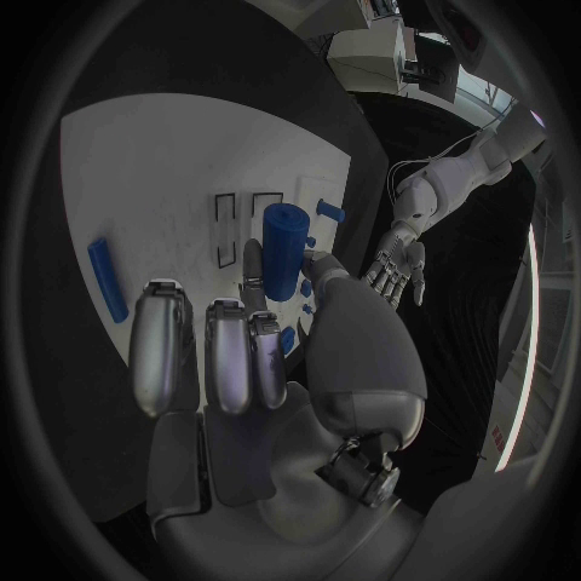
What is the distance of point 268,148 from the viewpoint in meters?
0.144

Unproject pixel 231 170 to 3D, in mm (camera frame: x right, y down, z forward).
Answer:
(-50, -88, 128)

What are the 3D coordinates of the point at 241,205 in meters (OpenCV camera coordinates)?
(-0.041, -0.062, 0.138)

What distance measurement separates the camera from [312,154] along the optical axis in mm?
192

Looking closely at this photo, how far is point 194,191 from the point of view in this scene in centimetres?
11.2

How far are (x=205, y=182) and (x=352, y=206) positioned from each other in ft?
1.158

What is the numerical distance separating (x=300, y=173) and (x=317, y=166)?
3.9 centimetres

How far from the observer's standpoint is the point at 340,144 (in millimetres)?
232

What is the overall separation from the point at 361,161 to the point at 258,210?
31.7 cm

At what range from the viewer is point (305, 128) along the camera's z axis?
0.547 ft

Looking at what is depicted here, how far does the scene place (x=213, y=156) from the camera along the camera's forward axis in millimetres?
111

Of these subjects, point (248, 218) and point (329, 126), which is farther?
point (329, 126)

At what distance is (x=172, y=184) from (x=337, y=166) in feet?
0.836

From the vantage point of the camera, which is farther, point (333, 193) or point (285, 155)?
point (333, 193)

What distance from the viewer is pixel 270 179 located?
16.3 centimetres

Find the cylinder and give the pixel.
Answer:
(281,248)

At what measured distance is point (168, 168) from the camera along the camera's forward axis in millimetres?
89
